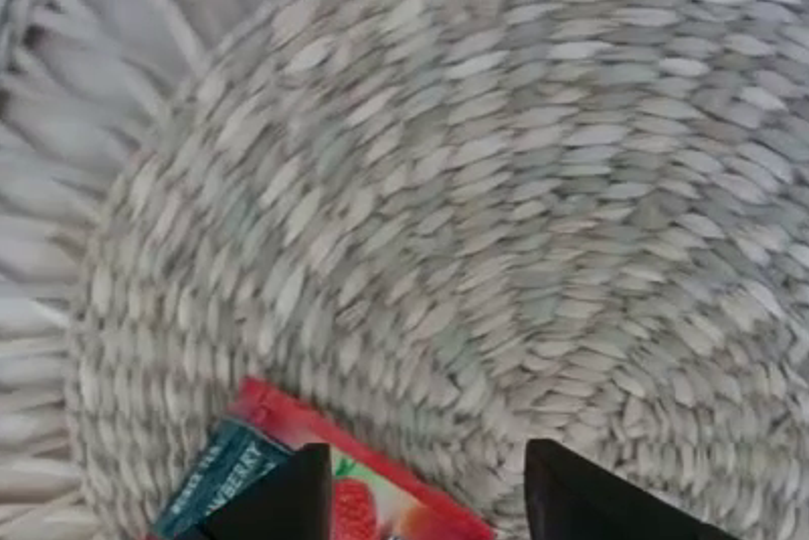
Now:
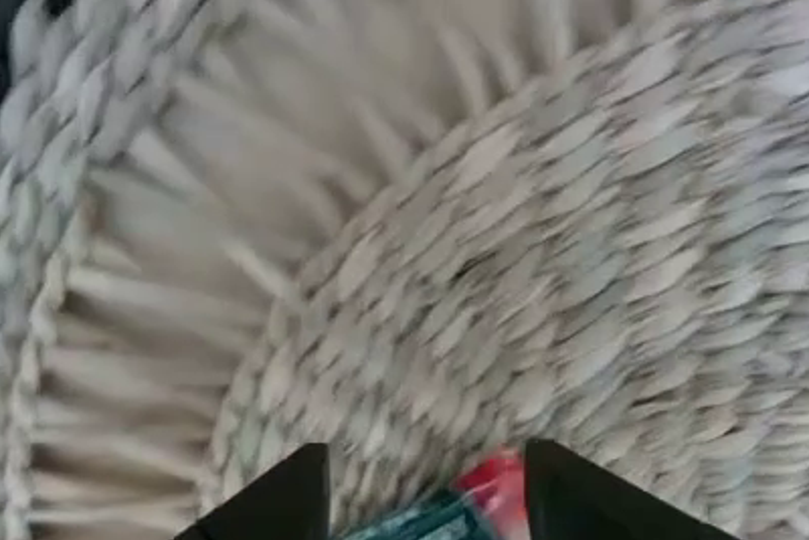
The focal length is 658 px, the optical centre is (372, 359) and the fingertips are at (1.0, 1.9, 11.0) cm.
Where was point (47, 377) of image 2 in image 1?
out of view
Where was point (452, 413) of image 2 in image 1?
[211, 366]
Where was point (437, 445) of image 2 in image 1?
[217, 392]
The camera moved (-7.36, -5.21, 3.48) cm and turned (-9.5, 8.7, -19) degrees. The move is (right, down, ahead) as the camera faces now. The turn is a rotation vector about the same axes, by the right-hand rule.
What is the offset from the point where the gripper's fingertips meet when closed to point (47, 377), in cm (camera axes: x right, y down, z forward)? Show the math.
Same point in image 1: out of view, so can't triangulate
Depth ≈ 11.6 cm
Right of the camera = (x − centre x) × depth ÷ focal length = (47 − 372) × 11.6 ÷ 658 = -5.7 cm
Down from the camera = (y − centre y) × depth ÷ focal length = (377 − 359) × 11.6 ÷ 658 = 0.3 cm
From the fingertips = (right, down, depth) − fingertips = (-5.7, 0.3, 11.6) − (1.0, 1.9, 11.0) = (-6.7, -1.6, 0.6) cm
If I closed now, would that point be between the fingertips? no
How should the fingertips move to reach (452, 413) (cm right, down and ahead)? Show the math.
Same point in image 1: (211, 366)
Lens distortion: small
Corrected for the turn = (211, 366) rotated by (9.5, -8.7, 19) degrees = (123, 181)
Shift in x = 123 − 452 = -329 px
Pixels from centre = 123 − 372 = -249 px
Depth = (focal length × move right − pixels from centre × move ahead) ÷ shift = (658 × (-7.36) − (-249) × 3.48) ÷ (-329) = (-4842.88 − (-866.52)) ÷ (-329) = -3976.36 ÷ (-329) = 12.1 cm
Right of the camera = (x − centre x) × depth ÷ focal length = (452 − 372) × 12.1 ÷ 658 = 1.5 cm
Down from the camera = (y − centre y) × depth ÷ focal length = (413 − 359) × 12.1 ÷ 658 = 1.0 cm
From the fingertips = (right, down, depth) − fingertips = (1.5, 1.0, 12.1) − (1.0, 1.9, 11.0) = (0.5, -0.9, 1.1) cm
If I closed now, would that point be between the fingertips? maybe
